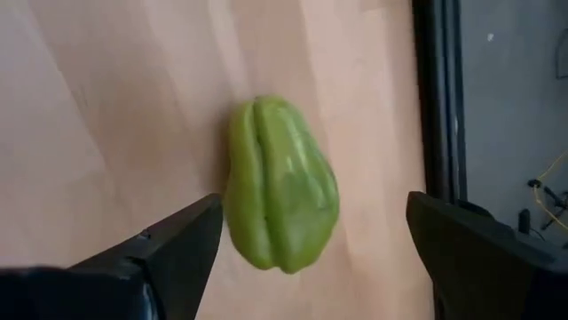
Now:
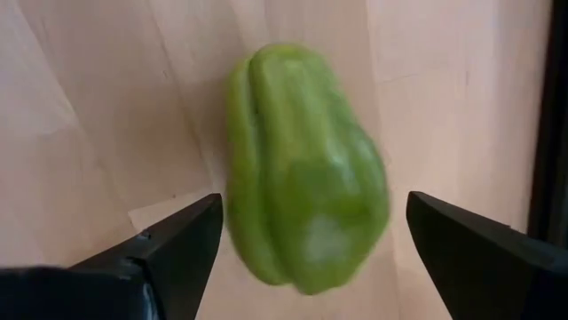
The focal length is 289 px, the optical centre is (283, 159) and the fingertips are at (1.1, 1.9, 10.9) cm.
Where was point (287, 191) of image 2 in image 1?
[281, 193]
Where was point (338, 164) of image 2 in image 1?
[311, 174]
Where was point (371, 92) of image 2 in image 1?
[319, 124]
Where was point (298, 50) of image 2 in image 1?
[283, 100]
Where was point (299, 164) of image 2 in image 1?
[288, 174]
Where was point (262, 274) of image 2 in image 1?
[257, 260]
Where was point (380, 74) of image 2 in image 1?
[325, 112]
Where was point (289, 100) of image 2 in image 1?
[282, 134]
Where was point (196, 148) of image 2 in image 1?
[195, 162]
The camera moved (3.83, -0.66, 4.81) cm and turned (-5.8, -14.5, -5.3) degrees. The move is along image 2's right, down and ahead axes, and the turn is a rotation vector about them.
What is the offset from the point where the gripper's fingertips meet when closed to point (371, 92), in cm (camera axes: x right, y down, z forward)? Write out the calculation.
In image 1: (319, 124)
Lens distortion: small
Without the rotation = (319, 124) rotated by (5.8, 14.5, 5.3) degrees = (404, 98)
Disparity in x = 404 - 371 = 33 px
Pixels from centre = 404 - 283 = 121 px
Depth = (focal length * move right - pixels from centre * move ahead) / disparity = (289 * 3.83 - 121 * 4.81) / 33 = (1106.87 - 582.01) / 33 = 524.86 / 33 = 15.9 cm
Right of the camera = (x - centre x) * depth / focal length = (371 - 283) * 15.9 / 289 = 4.8 cm
Down from the camera = (y - centre y) * depth / focal length = (92 - 159) * 15.9 / 289 = -3.7 cm
Offset = (right, down, depth) - fingertips = (4.8, -3.7, 15.9) - (1.1, 1.9, 10.9) = (3.7, -5.6, 5.0) cm
Between the fingers? no
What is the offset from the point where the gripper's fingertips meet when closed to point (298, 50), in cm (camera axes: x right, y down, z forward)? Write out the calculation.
In image 1: (283, 100)
Lens distortion: small
Without the rotation = (283, 100) rotated by (5.8, 14.5, 5.3) degrees = (366, 70)
Disparity in x = 366 - 298 = 68 px
Pixels from centre = 366 - 283 = 83 px
Depth = (focal length * move right - pixels from centre * move ahead) / disparity = (289 * 3.83 - 83 * 4.81) / 68 = (1106.87 - 399.23) / 68 = 707.64 / 68 = 10.4 cm
Right of the camera = (x - centre x) * depth / focal length = (298 - 283) * 10.4 / 289 = 0.5 cm
Down from the camera = (y - centre y) * depth / focal length = (50 - 159) * 10.4 / 289 = -3.9 cm
Offset = (right, down, depth) - fingertips = (0.5, -3.9, 10.4) - (1.1, 1.9, 10.9) = (-0.6, -5.8, -0.5) cm
Between the fingers? no
